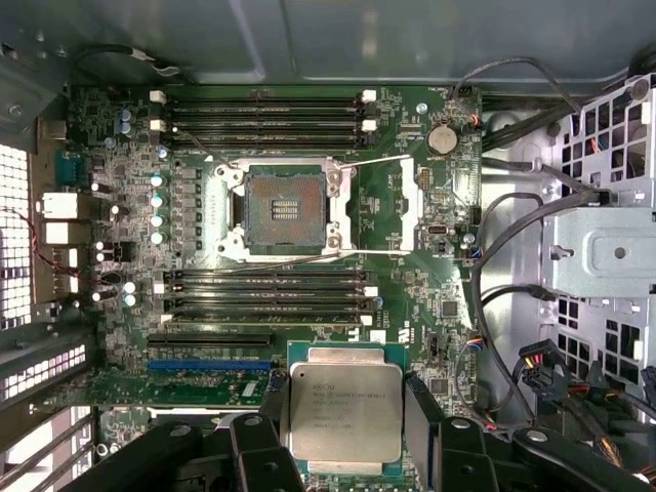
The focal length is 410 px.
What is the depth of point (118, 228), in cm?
30.1
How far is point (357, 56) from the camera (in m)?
0.255
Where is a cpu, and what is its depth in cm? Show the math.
Location: (345, 405)
Endpoints: (346, 346), (346, 472)
Apparent span = 472 - 346 = 126 px
Actual span ~ 4.8 cm
Distance from the camera = focal length * actual span / apparent span = 410 * 4.8 / 126 = 15.6 cm
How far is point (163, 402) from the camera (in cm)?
23.7
